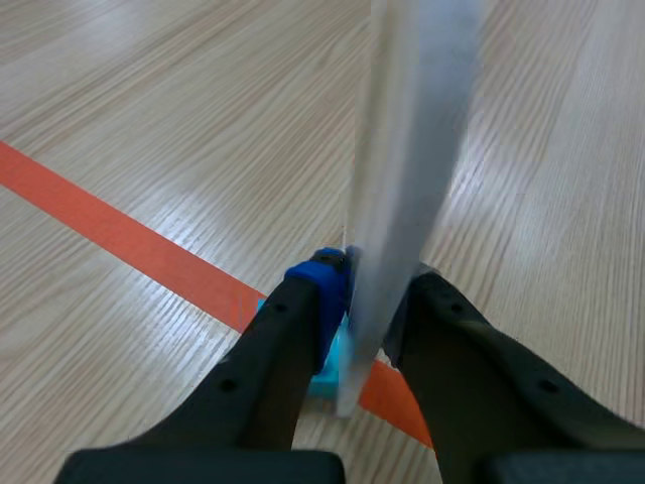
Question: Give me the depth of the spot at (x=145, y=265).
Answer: 7.0 inches or so.

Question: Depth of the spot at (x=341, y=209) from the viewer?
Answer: Depth: 8.1 inches.

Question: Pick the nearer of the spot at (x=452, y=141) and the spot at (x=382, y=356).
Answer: The spot at (x=452, y=141) is nearer the lens.

